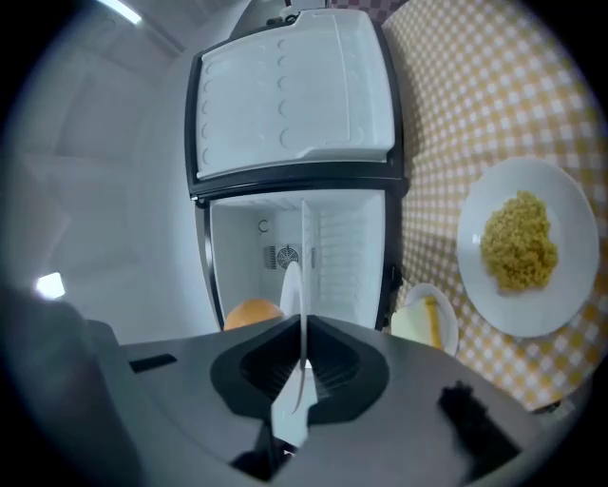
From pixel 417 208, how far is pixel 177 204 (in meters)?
1.960

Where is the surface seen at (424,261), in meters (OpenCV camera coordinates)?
(0.214, 0.033, 0.215)

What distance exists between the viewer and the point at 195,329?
148.0 centimetres

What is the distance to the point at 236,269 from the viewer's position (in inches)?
16.51

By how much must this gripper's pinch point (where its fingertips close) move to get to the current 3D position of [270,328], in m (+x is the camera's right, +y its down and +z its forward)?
(-0.014, -0.001, -0.027)

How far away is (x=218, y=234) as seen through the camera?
352mm

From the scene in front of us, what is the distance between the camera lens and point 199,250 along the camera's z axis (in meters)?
1.262

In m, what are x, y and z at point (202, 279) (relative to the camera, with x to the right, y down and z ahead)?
(-1.078, 0.382, 1.305)

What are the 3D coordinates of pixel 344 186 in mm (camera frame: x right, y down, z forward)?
(77, -109, 266)

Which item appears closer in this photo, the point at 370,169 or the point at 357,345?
the point at 357,345

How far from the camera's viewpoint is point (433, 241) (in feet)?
0.619

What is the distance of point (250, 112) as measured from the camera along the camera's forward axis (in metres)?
0.204

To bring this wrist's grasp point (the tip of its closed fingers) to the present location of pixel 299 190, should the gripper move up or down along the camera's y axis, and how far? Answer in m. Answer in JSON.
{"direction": "up", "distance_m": 0.162}

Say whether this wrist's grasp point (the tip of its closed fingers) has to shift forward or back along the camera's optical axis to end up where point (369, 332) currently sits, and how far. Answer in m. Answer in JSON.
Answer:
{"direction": "back", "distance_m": 0.033}

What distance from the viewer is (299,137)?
215 millimetres

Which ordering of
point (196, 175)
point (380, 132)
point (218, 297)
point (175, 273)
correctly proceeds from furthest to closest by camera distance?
1. point (175, 273)
2. point (218, 297)
3. point (196, 175)
4. point (380, 132)

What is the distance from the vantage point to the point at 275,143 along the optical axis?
221 mm

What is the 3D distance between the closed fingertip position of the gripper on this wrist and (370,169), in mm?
246

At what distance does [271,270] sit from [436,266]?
1.657ft

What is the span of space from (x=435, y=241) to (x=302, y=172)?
25.1 centimetres

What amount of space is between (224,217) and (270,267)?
0.260 meters

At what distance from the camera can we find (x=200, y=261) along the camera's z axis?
4.186 ft

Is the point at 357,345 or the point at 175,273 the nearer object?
the point at 357,345

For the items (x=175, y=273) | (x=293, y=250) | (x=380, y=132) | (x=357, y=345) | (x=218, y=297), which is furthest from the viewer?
(x=175, y=273)

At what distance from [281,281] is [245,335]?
49.1cm

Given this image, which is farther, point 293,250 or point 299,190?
point 293,250

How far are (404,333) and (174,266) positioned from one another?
2136 millimetres
